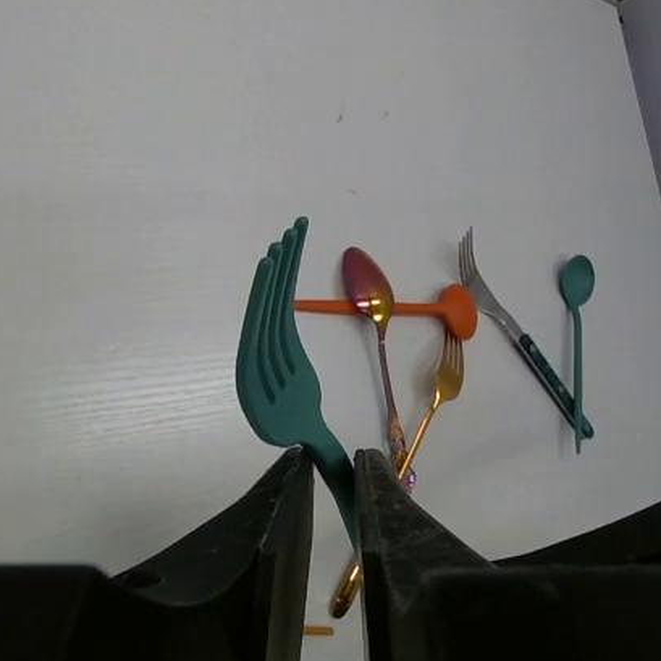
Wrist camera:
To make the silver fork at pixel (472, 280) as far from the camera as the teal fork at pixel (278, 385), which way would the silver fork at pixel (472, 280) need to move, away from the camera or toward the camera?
Toward the camera
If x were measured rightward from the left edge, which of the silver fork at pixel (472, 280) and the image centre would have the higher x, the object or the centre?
The object
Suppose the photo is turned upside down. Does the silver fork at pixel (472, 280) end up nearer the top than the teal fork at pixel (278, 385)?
No
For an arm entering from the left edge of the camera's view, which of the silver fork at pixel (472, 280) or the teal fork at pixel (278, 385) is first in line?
The teal fork
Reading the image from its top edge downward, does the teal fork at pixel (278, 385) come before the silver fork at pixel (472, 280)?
No
